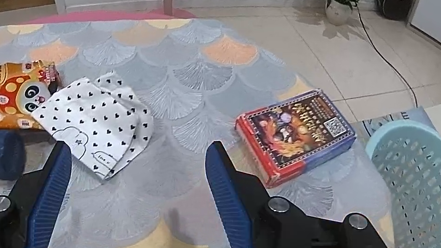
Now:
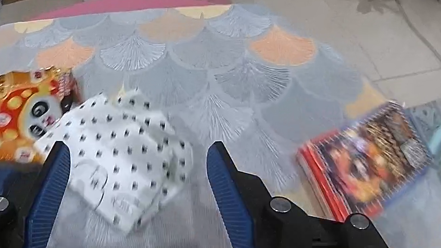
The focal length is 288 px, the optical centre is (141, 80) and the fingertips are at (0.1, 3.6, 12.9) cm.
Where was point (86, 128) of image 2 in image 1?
[72, 102]
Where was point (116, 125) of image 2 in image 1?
[95, 99]
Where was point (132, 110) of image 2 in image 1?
[108, 87]
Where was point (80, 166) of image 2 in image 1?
[67, 130]
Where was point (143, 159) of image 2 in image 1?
[115, 124]
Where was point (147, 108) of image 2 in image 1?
[119, 85]
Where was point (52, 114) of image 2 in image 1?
[42, 95]
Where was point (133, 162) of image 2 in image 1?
[108, 127]
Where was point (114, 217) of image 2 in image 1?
[93, 165]
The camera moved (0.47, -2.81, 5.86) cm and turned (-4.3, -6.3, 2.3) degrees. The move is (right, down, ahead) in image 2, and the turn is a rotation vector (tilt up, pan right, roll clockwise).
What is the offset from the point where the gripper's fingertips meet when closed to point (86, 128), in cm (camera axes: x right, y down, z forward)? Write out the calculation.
Match in image 1: (72, 102)
Lens distortion: small
Corrected for the turn = (72, 102) rotated by (4.3, 6.3, -2.3) degrees = (105, 82)
Disparity in y = 82 - 128 = -46 px
Pixels from centre = 82 - 80 = 2 px
Depth = (focal length * move down - pixels from centre * move ahead) / disparity = (288 * (-2.81) - 2 * 5.86) / (-46) = (-809.28 - 11.72) / (-46) = -821 / (-46) = 17.8 cm
Right of the camera = (x - centre x) * depth / focal length = (86 - 141) * 17.8 / 288 = -3.4 cm
Down from the camera = (y - centre y) * depth / focal length = (128 - 80) * 17.8 / 288 = 3.0 cm
Offset = (right, down, depth) - fingertips = (-3.4, 3.0, 17.8) - (0.1, 3.6, 12.9) = (-3.5, -0.6, 4.9) cm
Is that point where the fingertips would close? no
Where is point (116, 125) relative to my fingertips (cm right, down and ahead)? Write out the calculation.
Match in image 1: (95, 99)
Lens distortion: small
Corrected for the turn = (95, 99) rotated by (4.3, 6.3, -2.3) degrees = (127, 78)
Disparity in y = 78 - 125 = -47 px
Pixels from centre = 78 - 80 = -2 px
Depth = (focal length * move down - pixels from centre * move ahead) / disparity = (288 * (-2.81) - (-2) * 5.86) / (-47) = (-809.28 - (-11.72)) / (-47) = -797.56 / (-47) = 17.0 cm
Right of the camera = (x - centre x) * depth / focal length = (116 - 141) * 17.0 / 288 = -1.5 cm
Down from the camera = (y - centre y) * depth / focal length = (125 - 80) * 17.0 / 288 = 2.7 cm
Offset = (right, down, depth) - fingertips = (-1.5, 2.7, 17.0) - (0.1, 3.6, 12.9) = (-1.6, -0.9, 4.1) cm
Is that point where the fingertips would close? no
